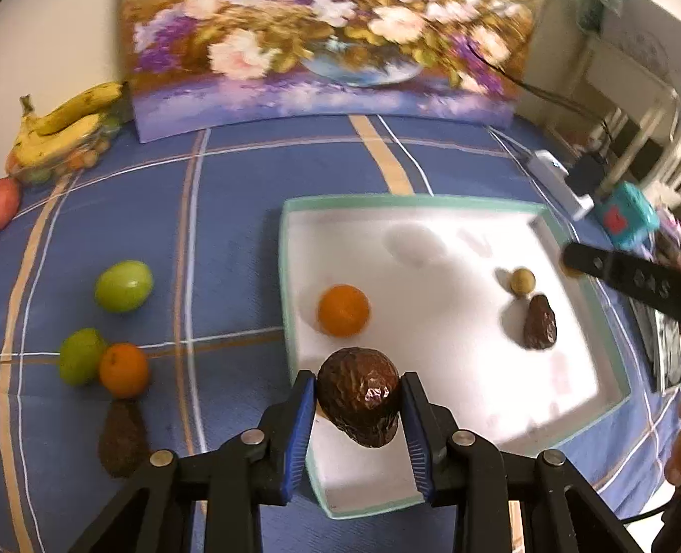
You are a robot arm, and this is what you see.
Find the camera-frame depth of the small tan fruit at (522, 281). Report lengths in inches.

~9.3 in

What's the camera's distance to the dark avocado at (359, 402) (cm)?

~10.4 cm

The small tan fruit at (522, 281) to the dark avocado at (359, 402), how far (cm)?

~20.8 cm

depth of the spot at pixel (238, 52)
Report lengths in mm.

~287 mm

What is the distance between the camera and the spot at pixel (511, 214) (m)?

~0.294 m

